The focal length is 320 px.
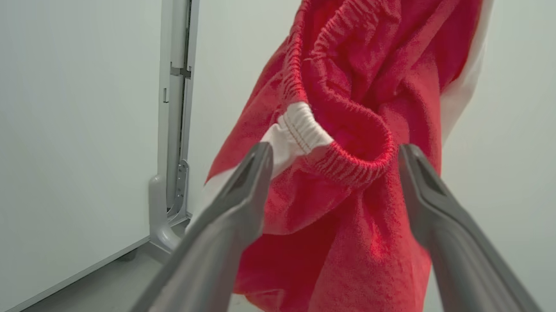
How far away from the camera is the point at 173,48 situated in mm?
785

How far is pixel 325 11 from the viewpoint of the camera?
15.5cm

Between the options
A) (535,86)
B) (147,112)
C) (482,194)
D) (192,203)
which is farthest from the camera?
(192,203)

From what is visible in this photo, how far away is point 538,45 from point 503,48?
0.052m

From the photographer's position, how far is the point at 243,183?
96 millimetres

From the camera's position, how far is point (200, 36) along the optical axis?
2.727 feet

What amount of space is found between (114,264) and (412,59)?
3.198 feet

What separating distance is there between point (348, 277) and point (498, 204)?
548 mm

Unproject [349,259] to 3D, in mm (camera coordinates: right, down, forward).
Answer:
(33, 48, 142)

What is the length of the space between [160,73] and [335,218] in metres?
0.715

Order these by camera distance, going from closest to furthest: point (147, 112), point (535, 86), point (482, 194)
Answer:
point (535, 86)
point (482, 194)
point (147, 112)

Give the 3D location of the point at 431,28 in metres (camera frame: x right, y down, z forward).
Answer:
(0.075, -0.063, 0.142)

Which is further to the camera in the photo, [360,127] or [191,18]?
[191,18]

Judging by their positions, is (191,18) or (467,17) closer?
(467,17)

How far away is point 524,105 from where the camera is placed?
18.72 inches

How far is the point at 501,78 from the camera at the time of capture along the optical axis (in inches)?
19.12

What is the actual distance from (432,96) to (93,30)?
0.664 metres

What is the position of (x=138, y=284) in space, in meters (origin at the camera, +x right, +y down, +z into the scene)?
(-0.349, 0.327, 0.846)

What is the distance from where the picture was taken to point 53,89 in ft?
1.972

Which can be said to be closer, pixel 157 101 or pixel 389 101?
pixel 389 101

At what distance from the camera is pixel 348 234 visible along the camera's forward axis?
0.471ft

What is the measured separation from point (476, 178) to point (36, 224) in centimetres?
84.2

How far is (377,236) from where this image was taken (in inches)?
5.54
